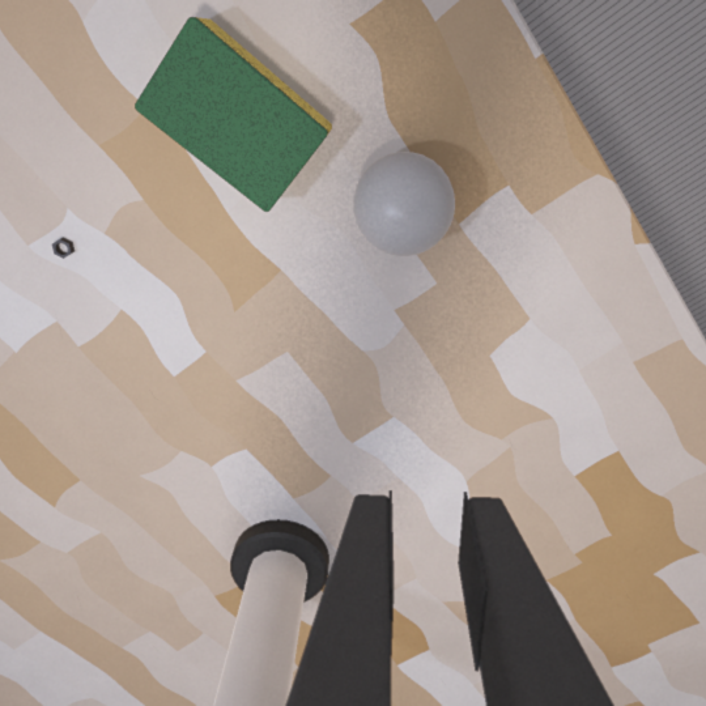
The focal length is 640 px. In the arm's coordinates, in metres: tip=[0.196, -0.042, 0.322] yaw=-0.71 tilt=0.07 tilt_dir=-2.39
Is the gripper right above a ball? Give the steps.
Ball: at (404, 203)
Spot straight below the gripper: (401, 196)
Offset right in the picture ≈ 0.003 m
Offset up in the picture ≈ -0.003 m
Picture right, in the arm's axes = (cos(yaw), sin(yaw)) = (cos(-0.71), sin(-0.71)) = (0.758, -0.652)
Picture up, in the arm's axes = (-sin(yaw), cos(yaw)) = (0.652, 0.758)
Move = offset right * picture right + offset up * picture up = 0.003 * (0.758, -0.652) + (-0.003) * (0.652, 0.758) = (0.000, -0.004) m
Goal = tip + move = (0.196, -0.042) + (0.000, -0.004) = (0.196, -0.046) m
Length of the move = sqrt(0.000^2 + (-0.004)^2) = 0.004 m
Lined up (within 0.02 m)? 0.004 < 0.02, so yes
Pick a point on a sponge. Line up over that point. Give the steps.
Sponge: at (232, 113)
Spot straight below the gripper: (401, 196)
Offset right in the picture ≈ -0.105 m
Offset up in the picture ≈ 0.043 m
Picture right, in the arm's axes = (cos(yaw), sin(yaw)) = (cos(-0.71), sin(-0.71)) = (0.758, -0.652)
Picture up, in the arm's axes = (-sin(yaw), cos(yaw)) = (0.652, 0.758)
Move = offset right * picture right + offset up * picture up = -0.105 * (0.758, -0.652) + 0.043 * (0.652, 0.758) = (-0.052, 0.101) m
Goal = tip + move = (0.196, -0.042) + (-0.052, 0.101) = (0.144, 0.059) m
Length of the move = sqrt((-0.052)^2 + 0.101^2) = 0.114 m
Lined up before the move (within 0.02 m)? 0.114 >= 0.02, so no
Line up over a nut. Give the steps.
Nut: at (59, 250)
Spot straight below the gripper: (401, 196)
Offset right in the picture ≈ -0.248 m
Offset up in the picture ≈ -0.059 m
Picture right, in the arm's axes = (cos(yaw), sin(yaw)) = (cos(-0.71), sin(-0.71)) = (0.758, -0.652)
Picture up, in the arm's axes = (-sin(yaw), cos(yaw)) = (0.652, 0.758)
Move = offset right * picture right + offset up * picture up = -0.248 * (0.758, -0.652) + (-0.059) * (0.652, 0.758) = (-0.226, 0.117) m
Goal = tip + move = (0.196, -0.042) + (-0.226, 0.117) = (-0.030, 0.075) m
Length of the move = sqrt((-0.226)^2 + 0.117^2) = 0.254 m
Lined up before the move (within 0.02 m)? 0.254 >= 0.02, so no
